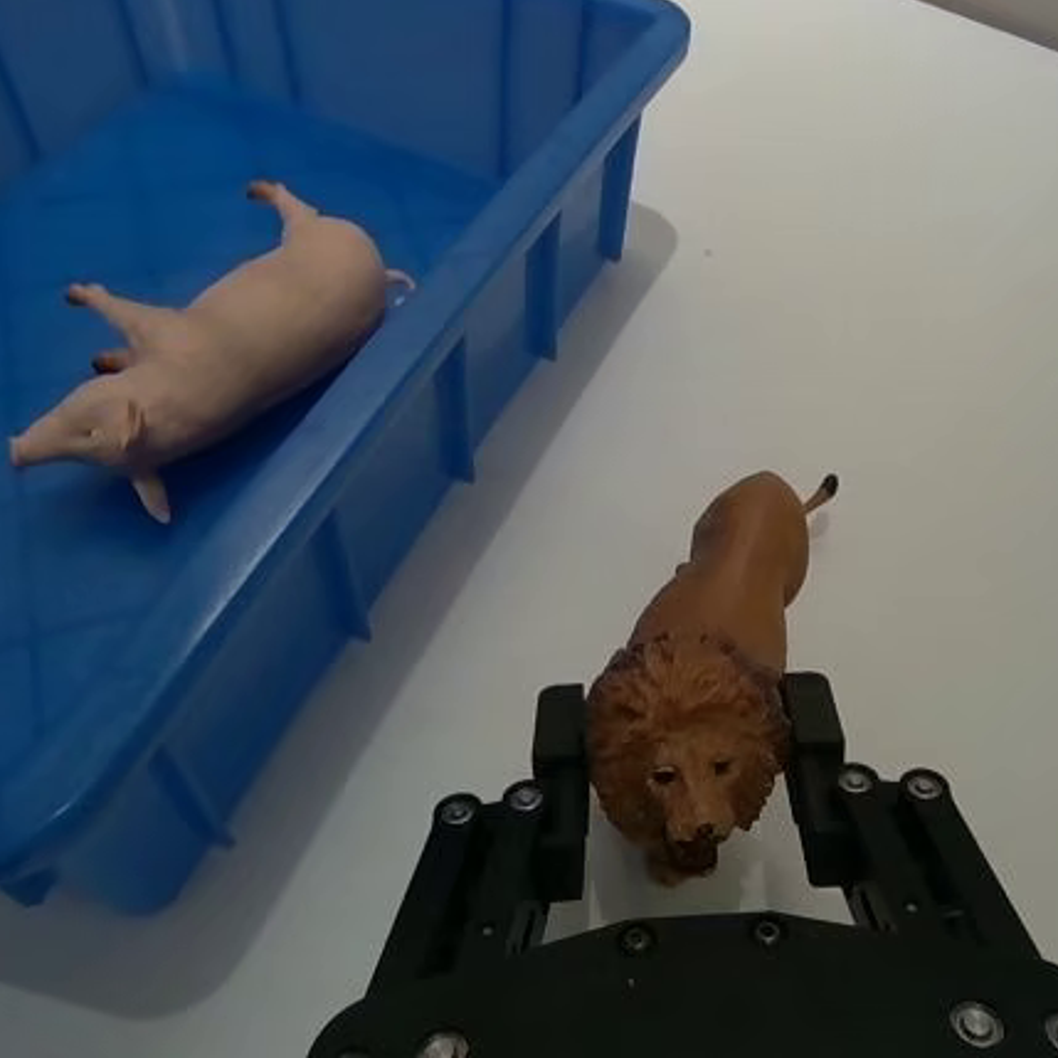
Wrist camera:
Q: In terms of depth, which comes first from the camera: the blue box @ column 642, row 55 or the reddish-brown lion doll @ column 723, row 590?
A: The reddish-brown lion doll.
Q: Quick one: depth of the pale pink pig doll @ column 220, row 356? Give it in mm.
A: 211 millimetres.
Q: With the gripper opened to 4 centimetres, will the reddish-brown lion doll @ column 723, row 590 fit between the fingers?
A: Yes.
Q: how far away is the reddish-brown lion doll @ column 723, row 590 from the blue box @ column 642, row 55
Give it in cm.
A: 13.8 centimetres.
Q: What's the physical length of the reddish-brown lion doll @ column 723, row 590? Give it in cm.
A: 7.5 centimetres.
